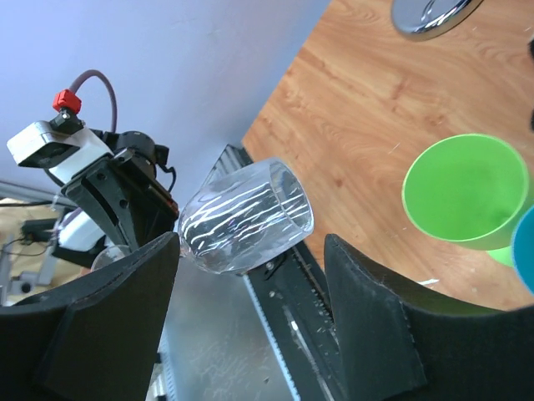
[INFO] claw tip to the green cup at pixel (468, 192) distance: 9.6 in.
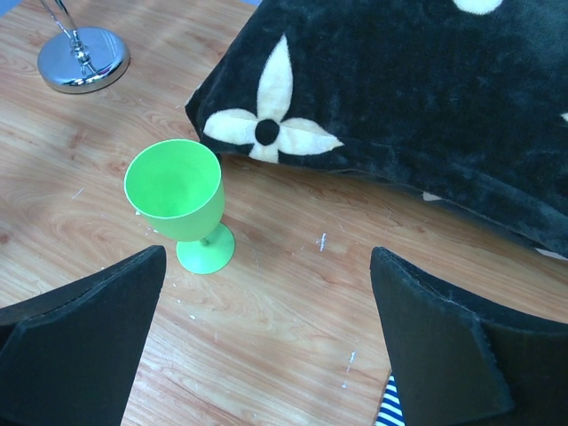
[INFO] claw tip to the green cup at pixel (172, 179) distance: 8.9 in.
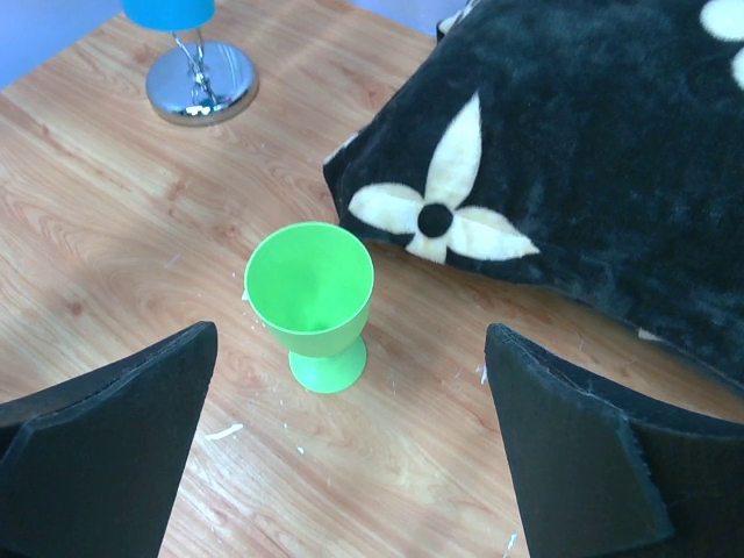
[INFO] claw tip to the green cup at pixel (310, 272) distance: 7.8 in.
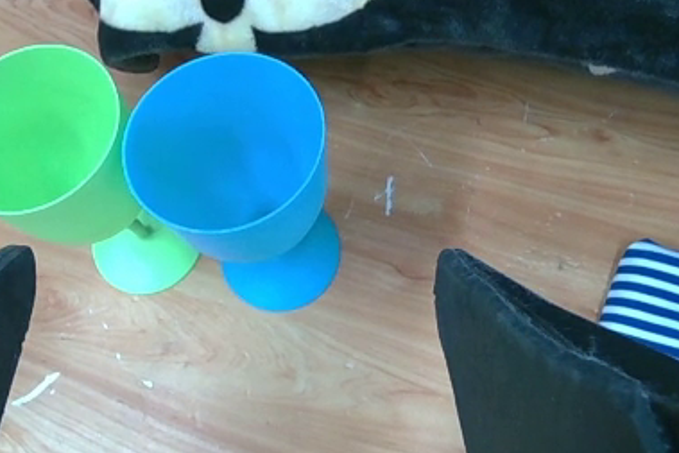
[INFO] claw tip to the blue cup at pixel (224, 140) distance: 8.1 in.
